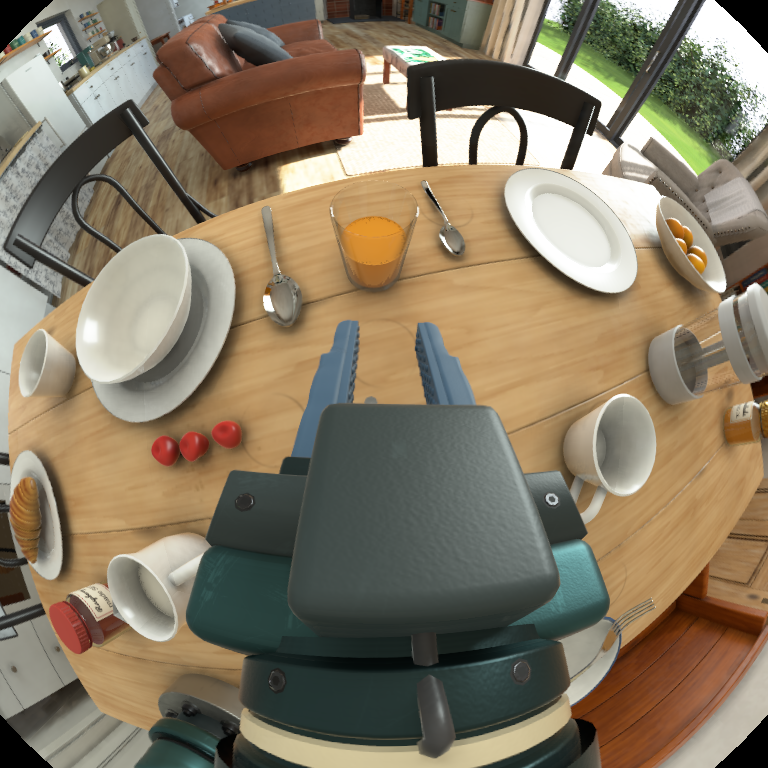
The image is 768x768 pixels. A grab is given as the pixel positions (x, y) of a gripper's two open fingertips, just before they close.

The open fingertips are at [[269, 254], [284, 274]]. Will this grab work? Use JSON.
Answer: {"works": false, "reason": "too_narrow"}

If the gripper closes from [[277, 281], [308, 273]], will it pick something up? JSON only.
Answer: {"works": false, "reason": "finger_hits_object"}

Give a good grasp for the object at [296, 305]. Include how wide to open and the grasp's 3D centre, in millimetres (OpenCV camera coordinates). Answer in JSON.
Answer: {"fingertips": [[264, 269], [289, 262]], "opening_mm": 29, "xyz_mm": [-117, -129, 302]}

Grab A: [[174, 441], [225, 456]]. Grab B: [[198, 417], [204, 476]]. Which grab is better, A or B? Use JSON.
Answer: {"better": "B", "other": "blocked"}

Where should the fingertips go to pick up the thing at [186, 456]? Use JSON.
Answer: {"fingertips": [[198, 472], [200, 422]]}

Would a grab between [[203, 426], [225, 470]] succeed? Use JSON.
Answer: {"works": false, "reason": "slips"}

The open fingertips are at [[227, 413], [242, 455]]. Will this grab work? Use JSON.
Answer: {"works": true}

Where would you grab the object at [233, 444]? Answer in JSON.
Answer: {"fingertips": [[230, 460], [236, 410]]}

